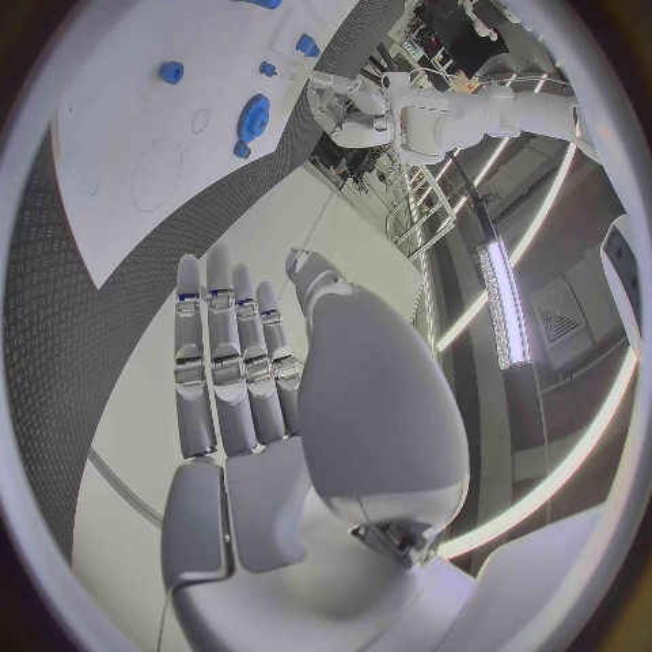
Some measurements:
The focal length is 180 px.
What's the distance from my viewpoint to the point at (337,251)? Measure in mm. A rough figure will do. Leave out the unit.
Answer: 1088
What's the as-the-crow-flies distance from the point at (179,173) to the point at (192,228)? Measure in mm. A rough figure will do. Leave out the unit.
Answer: 99
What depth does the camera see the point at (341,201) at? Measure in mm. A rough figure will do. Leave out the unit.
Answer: 1063
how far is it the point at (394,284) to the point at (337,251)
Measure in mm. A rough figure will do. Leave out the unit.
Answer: 457
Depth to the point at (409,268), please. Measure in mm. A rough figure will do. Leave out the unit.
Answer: 1232
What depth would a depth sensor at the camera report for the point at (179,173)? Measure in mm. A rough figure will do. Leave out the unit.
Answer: 139
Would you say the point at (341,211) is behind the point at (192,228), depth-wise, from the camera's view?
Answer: yes
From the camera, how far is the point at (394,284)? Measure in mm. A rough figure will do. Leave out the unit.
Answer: 1216
